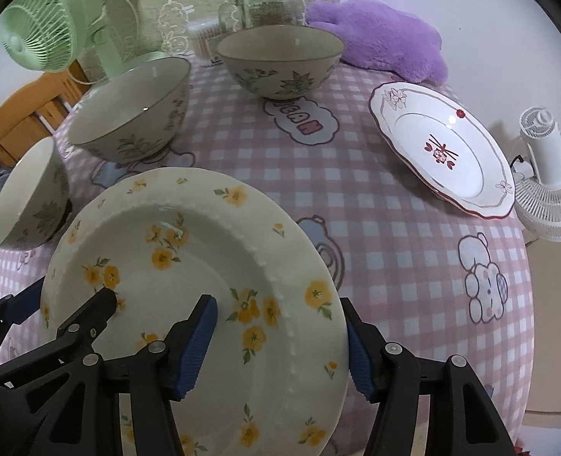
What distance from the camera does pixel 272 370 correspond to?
0.096m

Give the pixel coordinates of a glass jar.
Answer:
[268,0]

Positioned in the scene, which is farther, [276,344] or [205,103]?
[205,103]

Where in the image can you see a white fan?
[547,178]

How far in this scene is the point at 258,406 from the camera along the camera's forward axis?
9.1 centimetres

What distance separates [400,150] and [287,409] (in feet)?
0.586

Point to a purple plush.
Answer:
(383, 42)

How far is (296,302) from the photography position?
0.319ft

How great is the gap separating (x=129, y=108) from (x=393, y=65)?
344mm

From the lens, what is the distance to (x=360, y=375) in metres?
0.071

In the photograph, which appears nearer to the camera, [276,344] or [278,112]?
[276,344]

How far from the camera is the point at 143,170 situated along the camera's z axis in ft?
0.644

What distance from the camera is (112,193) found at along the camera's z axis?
125 millimetres

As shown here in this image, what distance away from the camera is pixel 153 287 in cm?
12.7

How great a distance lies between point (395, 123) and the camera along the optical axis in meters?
0.202

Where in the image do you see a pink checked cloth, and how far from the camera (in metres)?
[383,223], 0.165 metres

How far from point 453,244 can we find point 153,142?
0.258 metres

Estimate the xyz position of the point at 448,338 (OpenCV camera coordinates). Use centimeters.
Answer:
(12.3, 7.7, 12.5)

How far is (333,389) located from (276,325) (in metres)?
0.039

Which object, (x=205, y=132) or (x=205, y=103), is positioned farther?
(x=205, y=103)

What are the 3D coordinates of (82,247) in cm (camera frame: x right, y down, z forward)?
(-13.0, 1.1, 11.6)
